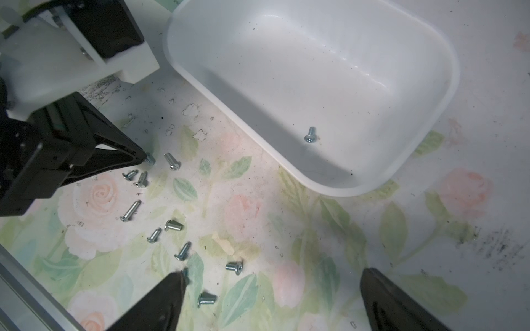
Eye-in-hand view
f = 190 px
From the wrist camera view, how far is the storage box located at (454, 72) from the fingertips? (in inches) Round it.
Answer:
~8 inches.
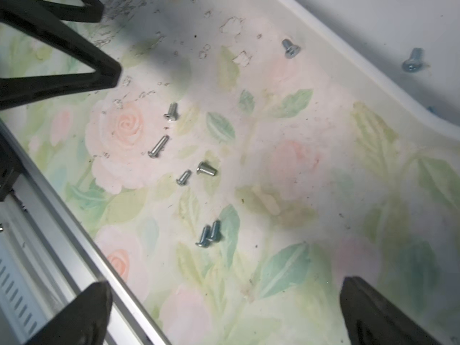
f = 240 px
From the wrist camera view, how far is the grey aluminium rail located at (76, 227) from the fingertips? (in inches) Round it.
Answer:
~9 inches.
